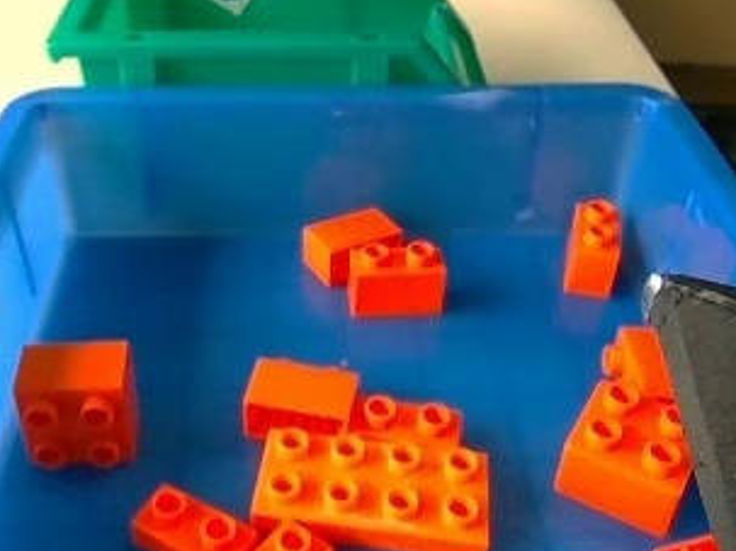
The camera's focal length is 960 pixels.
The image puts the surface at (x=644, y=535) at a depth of 265 millimeters.
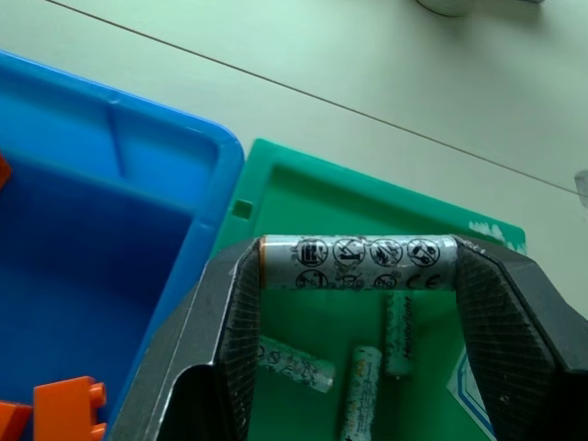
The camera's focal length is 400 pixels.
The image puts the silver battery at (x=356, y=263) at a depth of 96 millimeters.
